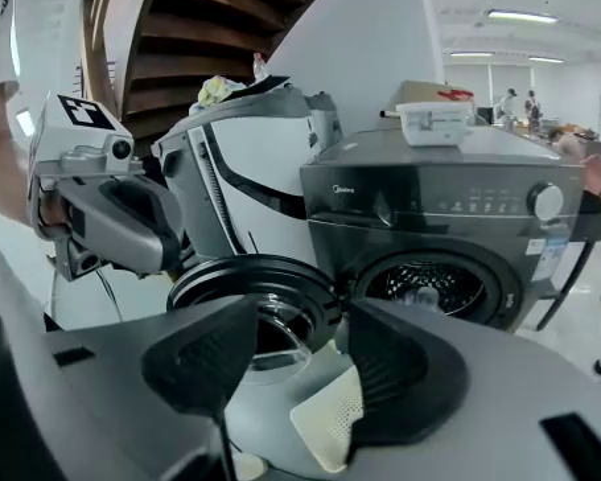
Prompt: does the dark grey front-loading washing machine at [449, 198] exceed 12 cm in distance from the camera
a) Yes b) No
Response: a

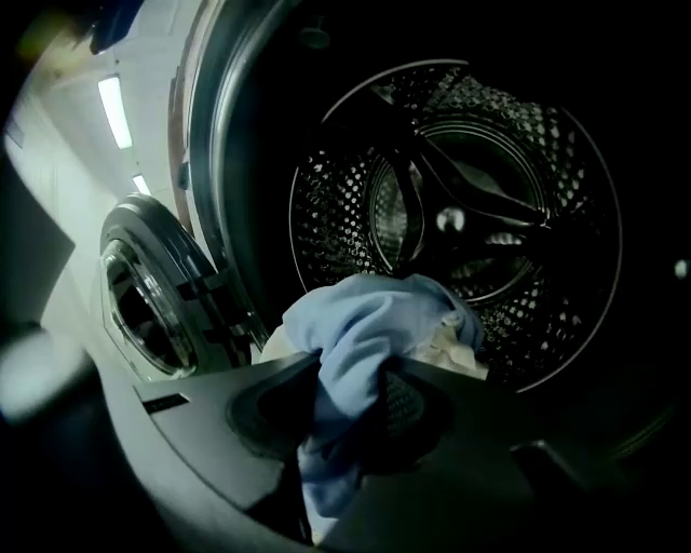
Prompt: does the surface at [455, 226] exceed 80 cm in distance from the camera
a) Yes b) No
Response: b

